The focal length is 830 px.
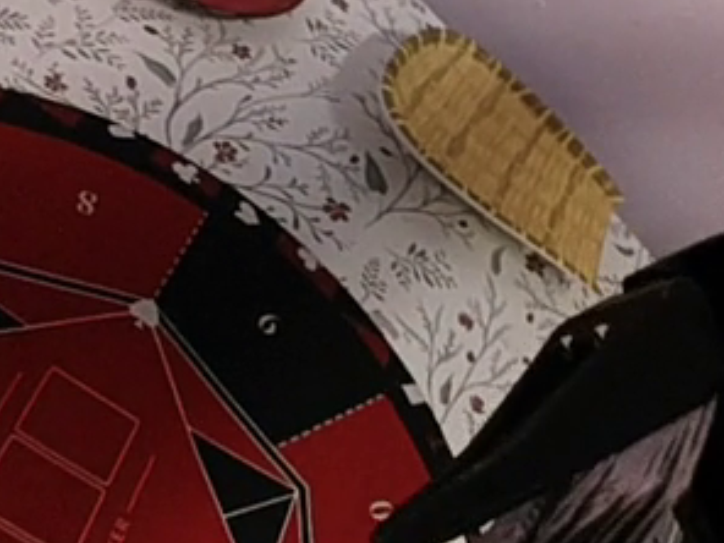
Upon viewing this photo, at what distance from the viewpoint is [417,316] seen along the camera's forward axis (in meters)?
0.489

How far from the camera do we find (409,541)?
0.515ft

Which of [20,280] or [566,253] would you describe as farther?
[566,253]

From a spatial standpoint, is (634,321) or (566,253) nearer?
(634,321)

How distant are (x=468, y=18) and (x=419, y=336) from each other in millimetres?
388

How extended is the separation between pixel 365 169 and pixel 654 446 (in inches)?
16.27

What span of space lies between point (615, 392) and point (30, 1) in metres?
0.427

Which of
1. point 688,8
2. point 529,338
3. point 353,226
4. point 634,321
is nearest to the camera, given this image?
point 634,321

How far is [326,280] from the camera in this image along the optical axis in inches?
18.20

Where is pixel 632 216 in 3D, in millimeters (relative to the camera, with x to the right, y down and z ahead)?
(251, -52, 748)

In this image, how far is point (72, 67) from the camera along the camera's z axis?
17.36 inches

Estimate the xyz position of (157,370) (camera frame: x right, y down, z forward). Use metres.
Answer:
(-0.094, 0.045, 0.375)

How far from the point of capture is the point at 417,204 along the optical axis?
1.787 ft

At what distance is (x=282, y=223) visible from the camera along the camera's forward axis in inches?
18.45

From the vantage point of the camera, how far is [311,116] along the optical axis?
0.533m

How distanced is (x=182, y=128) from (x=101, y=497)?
8.67 inches

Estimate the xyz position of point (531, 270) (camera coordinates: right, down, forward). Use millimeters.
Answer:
(119, -1, 575)

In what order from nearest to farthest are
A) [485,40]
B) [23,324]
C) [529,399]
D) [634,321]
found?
[634,321], [529,399], [23,324], [485,40]

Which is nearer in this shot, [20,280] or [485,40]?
[20,280]

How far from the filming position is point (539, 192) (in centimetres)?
60.8

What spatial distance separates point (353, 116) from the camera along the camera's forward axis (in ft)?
1.827

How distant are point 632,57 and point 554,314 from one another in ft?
0.881

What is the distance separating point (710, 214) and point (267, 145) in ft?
1.401
